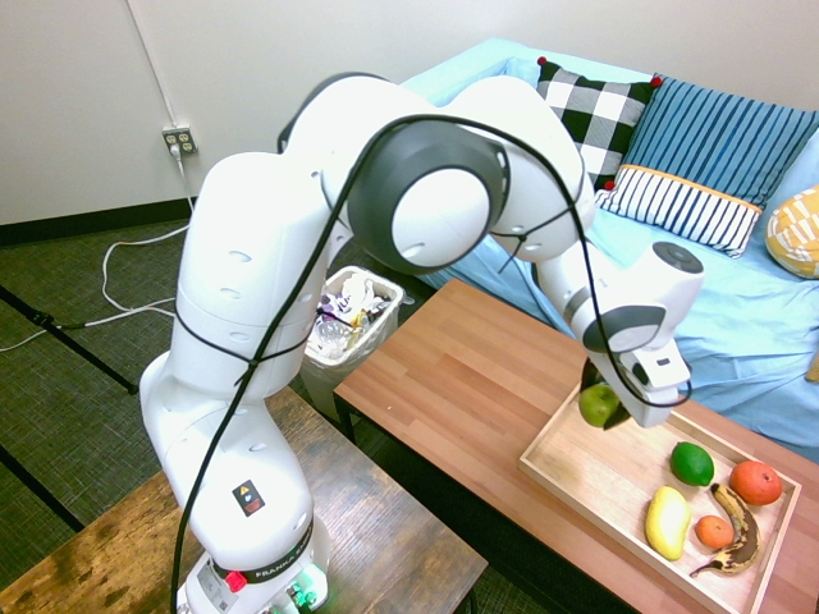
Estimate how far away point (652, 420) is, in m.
0.72
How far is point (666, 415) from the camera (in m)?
0.73
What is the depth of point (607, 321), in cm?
61.8
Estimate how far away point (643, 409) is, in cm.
73.3
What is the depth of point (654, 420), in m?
0.73
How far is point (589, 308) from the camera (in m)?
0.63
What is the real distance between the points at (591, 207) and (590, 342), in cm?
22.6
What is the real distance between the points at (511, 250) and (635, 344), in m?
0.27
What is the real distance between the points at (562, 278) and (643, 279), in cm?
9.8
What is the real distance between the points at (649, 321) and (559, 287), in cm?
11.7
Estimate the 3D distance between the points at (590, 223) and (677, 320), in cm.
27.6
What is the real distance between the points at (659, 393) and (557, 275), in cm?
22.1
